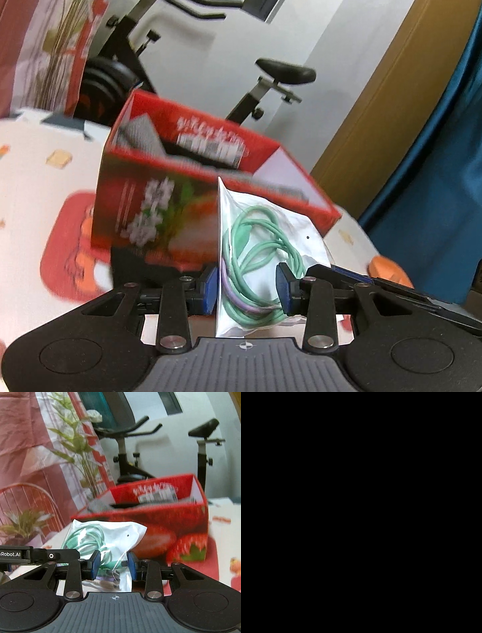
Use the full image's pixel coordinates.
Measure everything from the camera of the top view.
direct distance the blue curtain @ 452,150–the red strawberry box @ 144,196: 28.2 inches
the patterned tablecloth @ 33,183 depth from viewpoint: 10.3 inches
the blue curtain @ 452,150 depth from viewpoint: 18.9 inches
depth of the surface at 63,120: 17.0 inches
